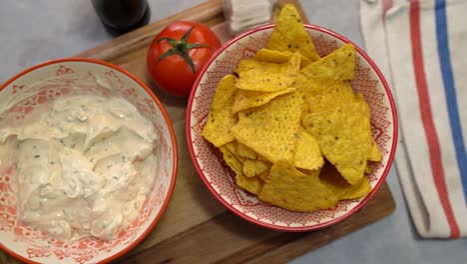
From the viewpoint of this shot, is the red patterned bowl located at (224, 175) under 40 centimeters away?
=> No
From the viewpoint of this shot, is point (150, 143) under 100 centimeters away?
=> Yes
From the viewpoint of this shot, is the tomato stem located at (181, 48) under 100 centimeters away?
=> Yes
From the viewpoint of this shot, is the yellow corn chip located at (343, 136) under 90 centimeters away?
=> Yes
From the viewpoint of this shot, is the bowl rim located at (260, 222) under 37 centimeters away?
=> No
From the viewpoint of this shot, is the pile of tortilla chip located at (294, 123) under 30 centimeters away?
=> No
